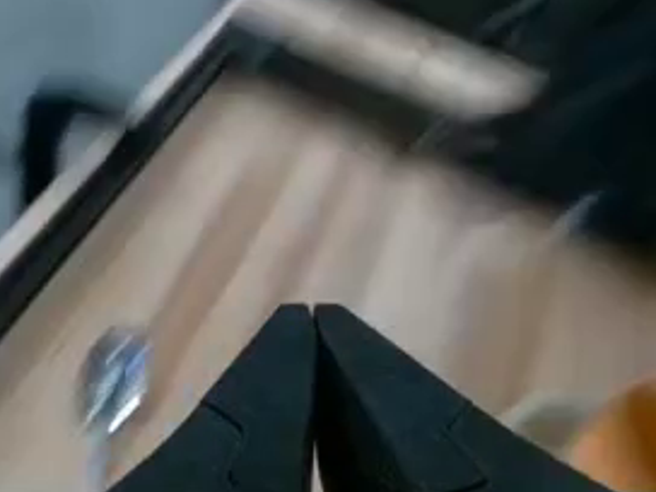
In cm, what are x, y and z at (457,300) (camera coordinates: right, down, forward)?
(8.7, 3.7, 55.7)

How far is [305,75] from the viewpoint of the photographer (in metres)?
0.66

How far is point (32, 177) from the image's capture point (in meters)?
0.54

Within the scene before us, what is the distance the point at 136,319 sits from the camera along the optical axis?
0.47 metres

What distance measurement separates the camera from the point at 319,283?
1.739 feet

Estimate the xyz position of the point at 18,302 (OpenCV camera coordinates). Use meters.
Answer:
(-0.181, 0.033, 0.441)

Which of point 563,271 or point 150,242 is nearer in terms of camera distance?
point 150,242

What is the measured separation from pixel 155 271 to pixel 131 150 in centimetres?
9.8

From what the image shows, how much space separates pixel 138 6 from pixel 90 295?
1.86 metres

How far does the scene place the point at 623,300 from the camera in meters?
0.60

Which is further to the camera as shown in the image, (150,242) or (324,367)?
(150,242)

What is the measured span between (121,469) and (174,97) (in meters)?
0.30

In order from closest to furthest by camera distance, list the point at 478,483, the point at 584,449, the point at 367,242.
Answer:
the point at 478,483 < the point at 584,449 < the point at 367,242

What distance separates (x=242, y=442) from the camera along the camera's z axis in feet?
0.22

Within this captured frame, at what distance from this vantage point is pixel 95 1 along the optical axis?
2.11 metres

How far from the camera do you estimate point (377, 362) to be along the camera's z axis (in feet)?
0.29

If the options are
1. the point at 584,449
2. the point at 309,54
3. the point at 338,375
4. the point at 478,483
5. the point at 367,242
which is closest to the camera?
the point at 478,483

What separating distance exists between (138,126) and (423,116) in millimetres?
246

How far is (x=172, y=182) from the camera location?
55.1cm

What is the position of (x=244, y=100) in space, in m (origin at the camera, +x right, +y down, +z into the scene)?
(-0.070, -0.120, 0.635)

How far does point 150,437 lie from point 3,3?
191.0cm

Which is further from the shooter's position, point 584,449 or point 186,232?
point 186,232

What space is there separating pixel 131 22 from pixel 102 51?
6.46 inches
